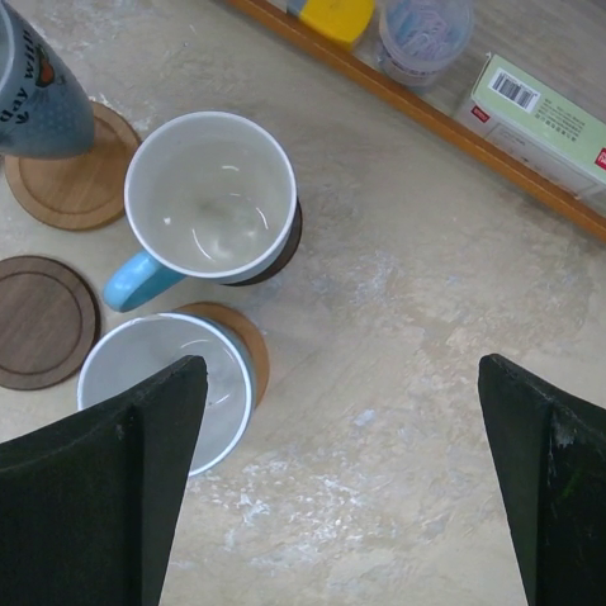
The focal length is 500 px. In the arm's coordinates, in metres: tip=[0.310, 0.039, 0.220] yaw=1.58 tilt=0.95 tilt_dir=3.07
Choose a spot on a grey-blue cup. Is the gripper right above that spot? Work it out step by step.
Grey-blue cup: at (5, 98)
Going straight down, the gripper lands at: (313, 348)
Offset right in the picture ≈ -0.140 m
Offset up in the picture ≈ 0.113 m
Picture right, in the arm's axes = (cos(yaw), sin(yaw)) = (cos(1.58), sin(1.58)) = (-0.009, 1.000)
Picture up, in the arm's axes = (-sin(yaw), cos(yaw)) = (-1.000, -0.009)
Move = offset right × picture right + offset up × picture up = -0.140 × (-0.009, 1.000) + 0.113 × (-1.000, -0.009) = (-0.112, -0.141) m
New position = tip + move = (0.310, 0.039) + (-0.112, -0.141) = (0.198, -0.102) m
Length of the move = √((-0.112)² + (-0.141)²) = 0.180 m
Lined up (within 0.02 m)? 0.180 ≥ 0.02, so no
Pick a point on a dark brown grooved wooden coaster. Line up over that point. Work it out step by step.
Dark brown grooved wooden coaster: at (28, 316)
Going straight down, the gripper lands at: (313, 348)
Offset right in the picture ≈ -0.191 m
Offset up in the picture ≈ 0.023 m
Picture right, in the arm's axes = (cos(yaw), sin(yaw)) = (cos(1.58), sin(1.58)) = (-0.009, 1.000)
Picture up, in the arm's axes = (-sin(yaw), cos(yaw)) = (-1.000, -0.009)
Move = offset right × picture right + offset up × picture up = -0.191 × (-0.009, 1.000) + 0.023 × (-1.000, -0.009) = (-0.021, -0.191) m
New position = tip + move = (0.310, 0.039) + (-0.021, -0.191) = (0.289, -0.152) m
Length of the move = √((-0.021)² + (-0.191)²) = 0.192 m
Lined up already (within 0.02 m)? 0.192 ≥ 0.02, so no
